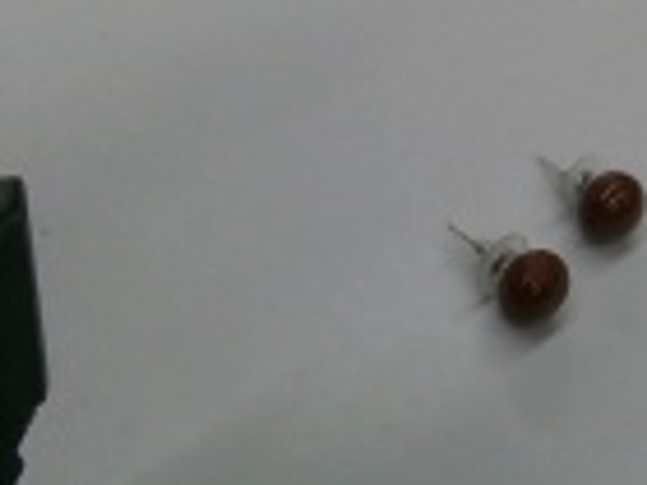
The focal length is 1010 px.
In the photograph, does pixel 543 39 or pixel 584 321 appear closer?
pixel 584 321

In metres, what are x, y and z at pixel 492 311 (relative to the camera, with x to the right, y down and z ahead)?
(0.025, 0.010, 0.149)

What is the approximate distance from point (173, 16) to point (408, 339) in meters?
0.08

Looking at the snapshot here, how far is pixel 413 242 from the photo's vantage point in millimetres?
155

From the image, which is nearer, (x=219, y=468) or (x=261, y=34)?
(x=219, y=468)

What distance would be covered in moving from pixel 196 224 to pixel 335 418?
1.50 inches

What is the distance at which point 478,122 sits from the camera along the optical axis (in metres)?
0.17

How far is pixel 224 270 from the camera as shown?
0.15m

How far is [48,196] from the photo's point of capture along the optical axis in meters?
0.16

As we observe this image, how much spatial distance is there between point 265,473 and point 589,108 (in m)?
0.08

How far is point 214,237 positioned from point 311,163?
0.02m

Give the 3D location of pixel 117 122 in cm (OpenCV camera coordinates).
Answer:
(-3.4, -2.0, 16.7)

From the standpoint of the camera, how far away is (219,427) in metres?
0.14

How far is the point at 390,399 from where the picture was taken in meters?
0.14

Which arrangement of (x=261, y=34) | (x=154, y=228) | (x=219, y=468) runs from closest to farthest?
(x=219, y=468), (x=154, y=228), (x=261, y=34)

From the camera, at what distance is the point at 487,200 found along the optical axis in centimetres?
16.0

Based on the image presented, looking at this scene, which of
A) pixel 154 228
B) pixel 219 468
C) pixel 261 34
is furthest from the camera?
pixel 261 34

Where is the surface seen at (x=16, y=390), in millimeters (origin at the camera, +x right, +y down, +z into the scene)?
(-25, 12, 85)

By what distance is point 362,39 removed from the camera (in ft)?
0.59

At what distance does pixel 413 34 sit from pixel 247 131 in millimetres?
37

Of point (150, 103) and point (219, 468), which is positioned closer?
point (219, 468)

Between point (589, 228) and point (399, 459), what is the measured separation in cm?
4.9

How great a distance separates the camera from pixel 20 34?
17.8 cm
